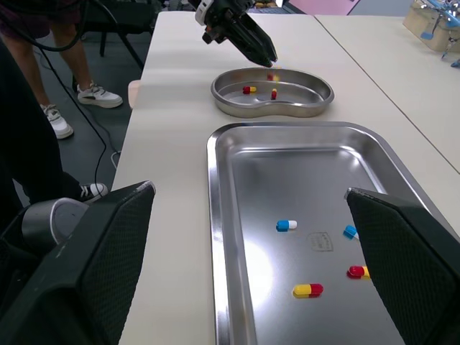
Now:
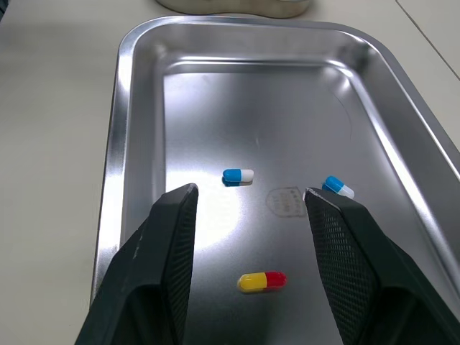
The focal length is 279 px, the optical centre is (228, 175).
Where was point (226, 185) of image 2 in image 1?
[279, 231]
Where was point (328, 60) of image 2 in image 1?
[342, 146]
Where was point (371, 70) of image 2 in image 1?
[373, 153]
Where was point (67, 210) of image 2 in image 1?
[184, 245]
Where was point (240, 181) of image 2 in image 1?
[288, 228]
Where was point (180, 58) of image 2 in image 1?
[242, 148]
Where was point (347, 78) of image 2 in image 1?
[356, 158]
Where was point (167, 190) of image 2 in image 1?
[242, 234]
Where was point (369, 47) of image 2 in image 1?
[370, 137]
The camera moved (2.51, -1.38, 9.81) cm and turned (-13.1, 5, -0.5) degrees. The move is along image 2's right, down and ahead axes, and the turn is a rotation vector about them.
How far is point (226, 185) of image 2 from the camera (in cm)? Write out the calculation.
In image 1: (279, 231)
Lens distortion: small
With the camera's turn undone = (279, 231) rotated by (13.1, -5, 0.5) degrees = (253, 166)
Parallax in x = 253 - 226 = 27 px
Pixels from centre = 253 - 228 = 25 px
Depth = (focal length * move right - pixels from centre * move ahead) / parallax = (279 * 2.51 - 25 * 9.81) / 27 = (700.29 - 245.25) / 27 = 455.04 / 27 = 16.9 cm
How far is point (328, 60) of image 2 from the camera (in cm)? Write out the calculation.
In image 1: (342, 146)
Lens distortion: small
With the camera's turn undone = (342, 146) rotated by (13.1, -5, 0.5) degrees = (320, 82)
Parallax in y = 82 - 60 = 22 px
Pixels from centre = 82 - 175 = -93 px
Depth = (focal length * move down - pixels from centre * move ahead) / parallax = (279 * (-1.38) - (-93) * 9.81) / 22 = (-385.02 - (-912.33)) / 22 = 527.31 / 22 = 24.0 cm
